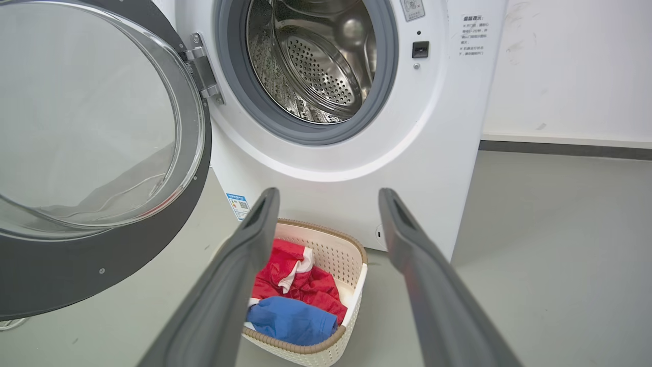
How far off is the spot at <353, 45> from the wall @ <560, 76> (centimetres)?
That's roughly 65.8 centimetres.
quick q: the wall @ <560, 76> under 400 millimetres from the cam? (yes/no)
No.
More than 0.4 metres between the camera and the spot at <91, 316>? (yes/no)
Yes.
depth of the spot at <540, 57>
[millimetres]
Roughly 750 millimetres.
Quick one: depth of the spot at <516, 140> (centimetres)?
I'd say 90.1 centimetres.
